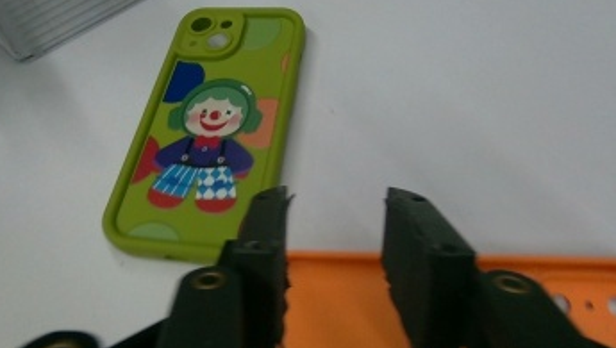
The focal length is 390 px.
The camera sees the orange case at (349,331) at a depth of 0.15 meters.
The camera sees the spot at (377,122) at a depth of 0.20 meters.
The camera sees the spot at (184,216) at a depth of 0.17 meters.
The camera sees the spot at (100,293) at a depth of 0.17 meters.
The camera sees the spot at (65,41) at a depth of 0.25 meters.
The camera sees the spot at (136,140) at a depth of 0.19 meters.
